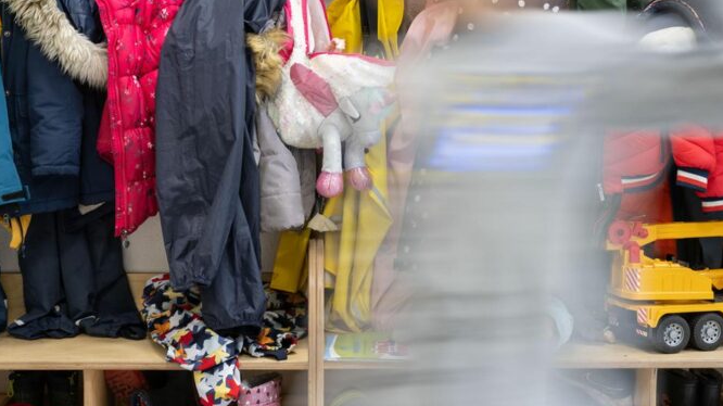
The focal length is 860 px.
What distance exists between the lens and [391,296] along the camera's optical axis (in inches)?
37.9

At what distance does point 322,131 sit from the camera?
180 cm

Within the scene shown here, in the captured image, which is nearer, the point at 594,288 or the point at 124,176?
the point at 594,288

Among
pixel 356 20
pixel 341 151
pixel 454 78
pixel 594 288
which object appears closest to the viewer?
pixel 454 78

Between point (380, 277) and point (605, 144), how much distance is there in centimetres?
35

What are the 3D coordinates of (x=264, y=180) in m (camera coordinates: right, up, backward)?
(-0.23, 0.05, -1.99)

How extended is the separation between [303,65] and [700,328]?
3.78 feet

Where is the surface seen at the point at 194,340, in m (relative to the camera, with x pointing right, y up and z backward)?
(-0.39, -0.32, -2.01)

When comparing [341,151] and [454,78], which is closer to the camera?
[454,78]

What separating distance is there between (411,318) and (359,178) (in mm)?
758

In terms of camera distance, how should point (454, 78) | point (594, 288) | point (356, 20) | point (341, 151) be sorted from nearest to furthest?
point (454, 78) < point (594, 288) < point (341, 151) < point (356, 20)

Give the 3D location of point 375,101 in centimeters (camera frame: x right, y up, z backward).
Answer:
(2, 13, -113)

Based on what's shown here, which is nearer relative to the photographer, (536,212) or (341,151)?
(536,212)

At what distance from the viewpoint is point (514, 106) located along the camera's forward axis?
746mm

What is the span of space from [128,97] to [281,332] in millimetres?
678

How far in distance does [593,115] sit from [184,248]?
1.32m

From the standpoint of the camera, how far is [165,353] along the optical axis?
2042mm

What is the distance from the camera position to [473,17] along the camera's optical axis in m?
0.73

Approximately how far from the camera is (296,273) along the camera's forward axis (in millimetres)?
2219

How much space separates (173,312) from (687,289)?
1.26 metres

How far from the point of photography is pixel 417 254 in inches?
32.7

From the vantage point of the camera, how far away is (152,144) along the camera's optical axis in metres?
2.02

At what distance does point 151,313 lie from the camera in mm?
2147
